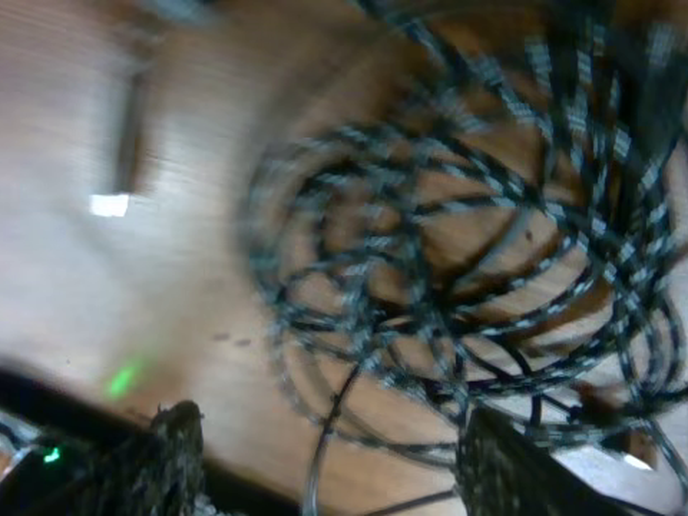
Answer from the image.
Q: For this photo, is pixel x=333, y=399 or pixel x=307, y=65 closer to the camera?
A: pixel x=307, y=65
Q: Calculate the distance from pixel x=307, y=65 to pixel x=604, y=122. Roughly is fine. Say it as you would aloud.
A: eight centimetres
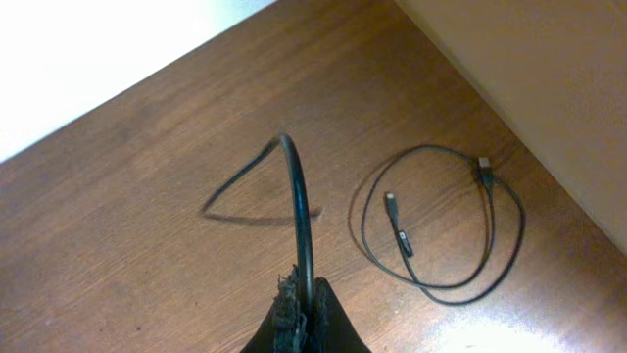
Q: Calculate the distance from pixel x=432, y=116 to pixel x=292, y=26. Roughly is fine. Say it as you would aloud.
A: twenty-six centimetres
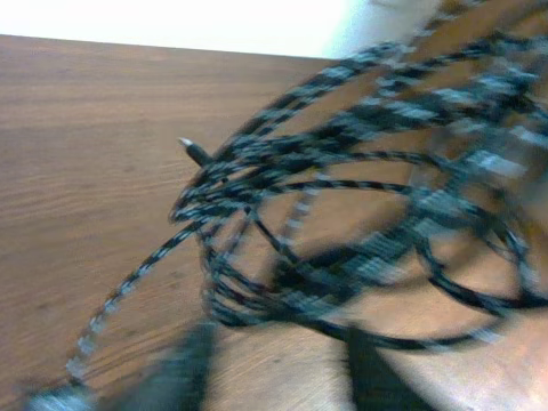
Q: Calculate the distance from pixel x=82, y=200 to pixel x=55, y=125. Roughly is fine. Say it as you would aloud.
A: ten centimetres
